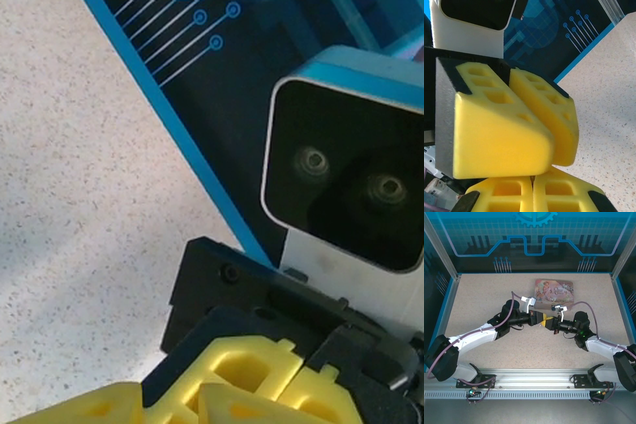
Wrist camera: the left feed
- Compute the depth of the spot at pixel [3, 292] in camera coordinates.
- Maybe 331 mm.
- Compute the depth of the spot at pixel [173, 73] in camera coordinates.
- Maybe 681 mm.
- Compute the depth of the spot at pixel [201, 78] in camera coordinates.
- Maybe 670 mm.
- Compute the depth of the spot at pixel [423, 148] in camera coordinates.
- Maybe 111 mm.
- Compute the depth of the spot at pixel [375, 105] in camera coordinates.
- Maybe 112 mm.
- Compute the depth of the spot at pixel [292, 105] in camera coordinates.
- Maybe 123 mm.
